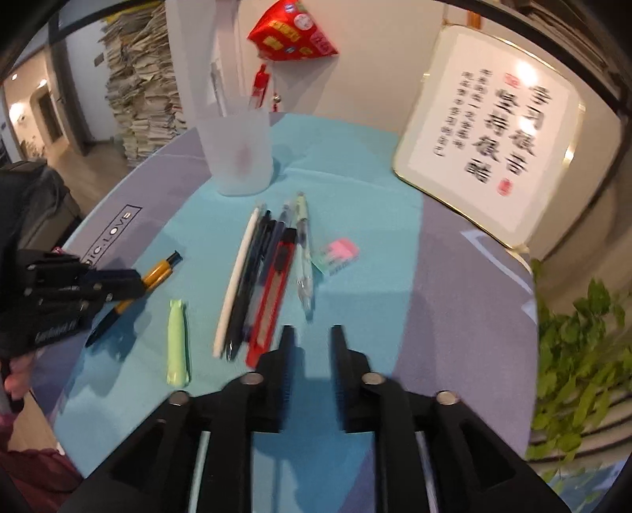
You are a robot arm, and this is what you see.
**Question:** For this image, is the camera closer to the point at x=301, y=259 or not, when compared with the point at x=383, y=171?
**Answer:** yes

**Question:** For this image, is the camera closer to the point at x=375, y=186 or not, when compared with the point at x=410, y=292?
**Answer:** no

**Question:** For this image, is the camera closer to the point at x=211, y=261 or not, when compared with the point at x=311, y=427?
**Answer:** no

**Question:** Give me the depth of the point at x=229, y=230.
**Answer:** I'd say 21.9 cm.

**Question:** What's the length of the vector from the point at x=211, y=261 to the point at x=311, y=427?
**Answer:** Roughly 15.4 cm in a straight line.

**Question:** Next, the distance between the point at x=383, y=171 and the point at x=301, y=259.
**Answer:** 17.0 cm

